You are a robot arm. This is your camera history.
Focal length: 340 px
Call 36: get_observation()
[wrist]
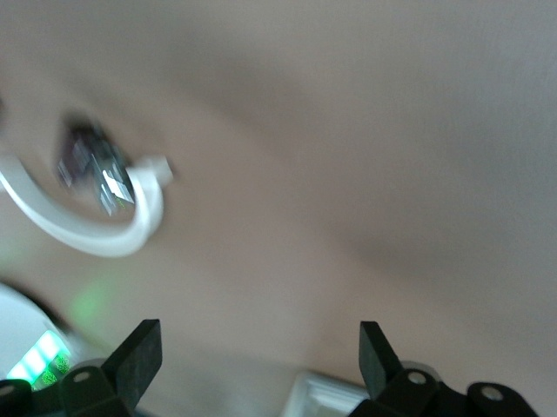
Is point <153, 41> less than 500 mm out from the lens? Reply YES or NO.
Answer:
YES
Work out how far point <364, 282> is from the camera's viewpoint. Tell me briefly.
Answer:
326 mm from the camera.
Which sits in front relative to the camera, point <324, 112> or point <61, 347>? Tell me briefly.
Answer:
I'd say point <324, 112>.
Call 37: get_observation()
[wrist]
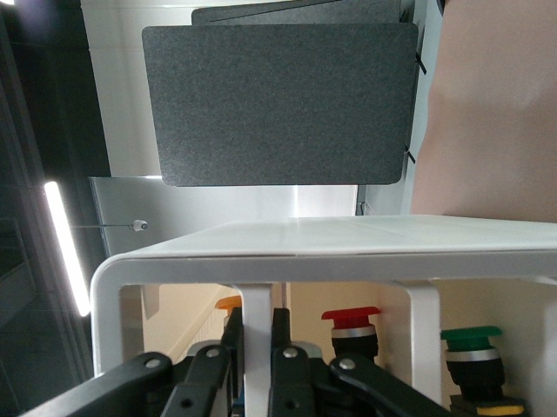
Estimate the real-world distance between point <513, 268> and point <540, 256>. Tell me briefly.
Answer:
It comes to 11 mm.
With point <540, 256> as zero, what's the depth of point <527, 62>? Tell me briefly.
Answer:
Around 169 mm, I think.
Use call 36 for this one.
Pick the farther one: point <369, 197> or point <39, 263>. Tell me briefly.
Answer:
point <39, 263>
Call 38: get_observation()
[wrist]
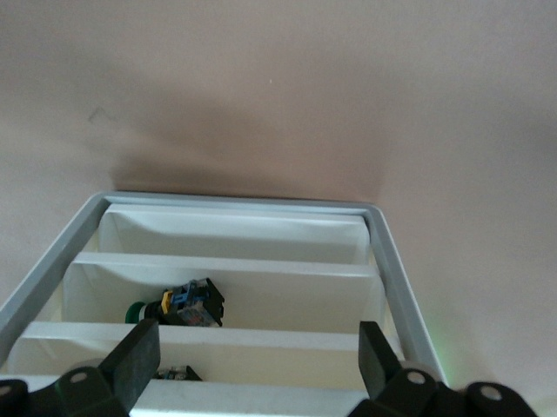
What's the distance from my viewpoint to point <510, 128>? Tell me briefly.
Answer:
Depth: 286 mm.
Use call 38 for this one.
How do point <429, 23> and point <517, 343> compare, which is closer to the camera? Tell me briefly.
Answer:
Point <429, 23> sits closer.
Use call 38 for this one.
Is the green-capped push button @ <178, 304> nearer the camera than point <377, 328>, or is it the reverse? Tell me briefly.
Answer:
Point <377, 328>, it seems.
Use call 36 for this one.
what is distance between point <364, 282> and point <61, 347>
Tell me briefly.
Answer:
Close to 509 mm.
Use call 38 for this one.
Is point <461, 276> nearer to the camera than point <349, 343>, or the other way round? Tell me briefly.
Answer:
Going with point <349, 343>.
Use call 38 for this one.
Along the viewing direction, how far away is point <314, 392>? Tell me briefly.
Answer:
The camera is 180 mm from point <314, 392>.
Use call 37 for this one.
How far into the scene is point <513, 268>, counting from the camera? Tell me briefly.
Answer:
Roughly 131 mm.
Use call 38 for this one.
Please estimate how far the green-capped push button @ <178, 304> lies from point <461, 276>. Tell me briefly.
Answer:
Roughly 322 mm in a straight line.
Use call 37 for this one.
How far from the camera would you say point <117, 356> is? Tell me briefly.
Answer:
The depth is 138 mm.
